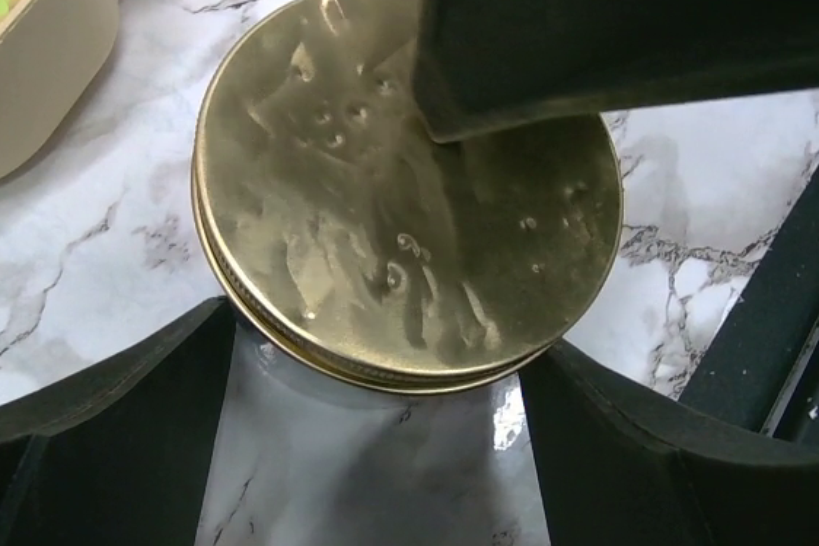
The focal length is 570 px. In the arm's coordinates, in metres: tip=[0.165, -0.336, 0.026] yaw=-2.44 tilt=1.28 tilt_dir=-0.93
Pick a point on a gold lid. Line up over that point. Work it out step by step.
Gold lid: pixel (410, 264)
Where the gripper would land: (384, 336)
Offset right in the picture ≈ -0.003 m
Offset up in the picture ≈ 0.000 m
Picture right, in the arm's axes = (cos(yaw), sin(yaw)) = (cos(-2.44), sin(-2.44)) = (-0.764, -0.645)
Picture up, in the arm's axes = (-sin(yaw), cos(yaw)) = (0.645, -0.764)
Move = offset right × picture right + offset up × picture up = -0.003 × (-0.764, -0.645) + 0.000 × (0.645, -0.764) = (0.002, 0.002) m
Goal = tip + move = (0.165, -0.336) + (0.002, 0.002) = (0.167, -0.334) m
Distance to move = √(0.002² + 0.002²) = 0.003 m
Lined up already (within 0.02 m)? 0.003 < 0.02, so yes
